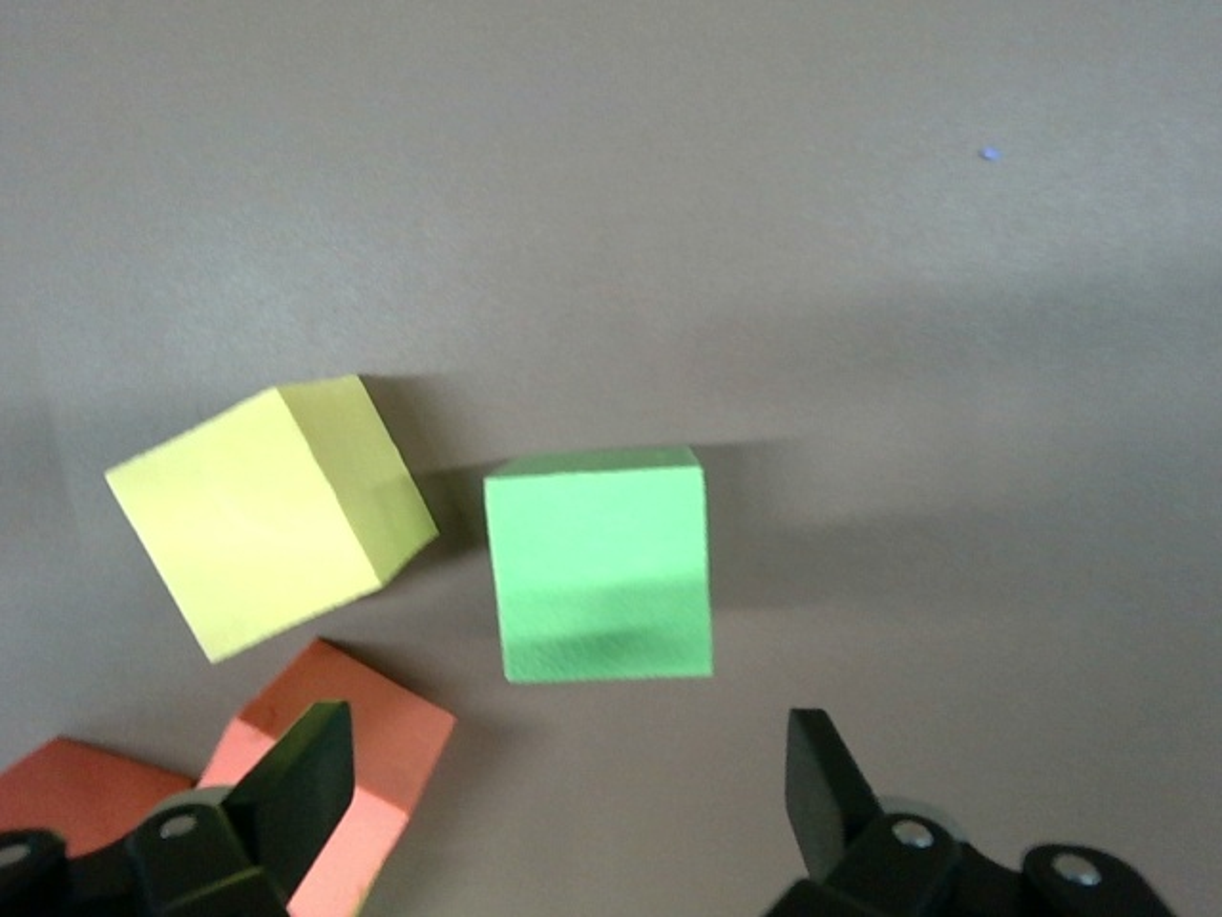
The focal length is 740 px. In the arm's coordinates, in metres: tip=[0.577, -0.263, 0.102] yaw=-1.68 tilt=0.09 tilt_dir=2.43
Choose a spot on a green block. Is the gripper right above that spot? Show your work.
Green block: pixel (596, 566)
Going straight down, the gripper lands at: (589, 655)
Error right in the picture ≈ 0.003 m
Error up in the picture ≈ 0.026 m
Picture right, in the arm's axes = (cos(yaw), sin(yaw)) = (cos(-1.68), sin(-1.68)) = (-0.109, -0.994)
Picture up, in the arm's axes = (-sin(yaw), cos(yaw)) = (0.994, -0.109)
Move = error right · picture right + error up · picture up = 0.003 · (-0.109, -0.994) + 0.026 · (0.994, -0.109) = (0.026, -0.006) m
New position = tip + move = (0.577, -0.263) + (0.026, -0.006) = (0.603, -0.269) m
Distance to move = √(0.026² + (-0.006)²) = 0.027 m
Lined up (within 0.02 m)? 0.027 ≥ 0.02, so no
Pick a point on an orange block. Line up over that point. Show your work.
Orange block: pixel (400, 738)
Going straight down, the gripper lands at: (589, 655)
Error right in the picture ≈ -0.070 m
Error up in the picture ≈ -0.047 m
Picture right, in the arm's axes = (cos(yaw), sin(yaw)) = (cos(-1.68), sin(-1.68)) = (-0.109, -0.994)
Picture up, in the arm's axes = (-sin(yaw), cos(yaw)) = (0.994, -0.109)
Move = error right · picture right + error up · picture up = -0.070 · (-0.109, -0.994) + (-0.047) · (0.994, -0.109) = (-0.039, 0.075) m
New position = tip + move = (0.577, -0.263) + (-0.039, 0.075) = (0.538, -0.188) m
Distance to move = √((-0.039)² + 0.075²) = 0.085 m
Lined up already (within 0.02 m)? 0.085 ≥ 0.02, so no
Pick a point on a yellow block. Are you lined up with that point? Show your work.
Yellow block: pixel (270, 512)
Going straight down, the gripper lands at: (589, 655)
Error right in the picture ≈ -0.090 m
Error up in the picture ≈ 0.042 m
Picture right, in the arm's axes = (cos(yaw), sin(yaw)) = (cos(-1.68), sin(-1.68)) = (-0.109, -0.994)
Picture up, in the arm's axes = (-sin(yaw), cos(yaw)) = (0.994, -0.109)
Move = error right · picture right + error up · picture up = -0.090 · (-0.109, -0.994) + 0.042 · (0.994, -0.109) = (0.052, 0.085) m
New position = tip + move = (0.577, -0.263) + (0.052, 0.085) = (0.629, -0.178) m
Distance to move = √(0.052² + 0.085²) = 0.100 m
Lined up (within 0.02 m)? 0.100 ≥ 0.02, so no
